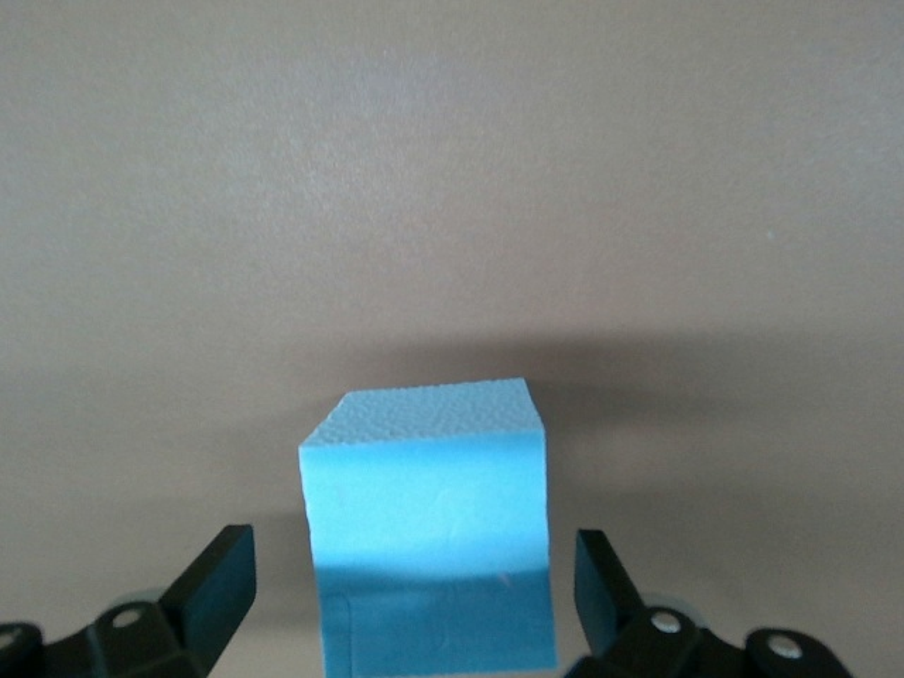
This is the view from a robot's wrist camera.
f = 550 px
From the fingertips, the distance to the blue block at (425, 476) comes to 1.9 inches.
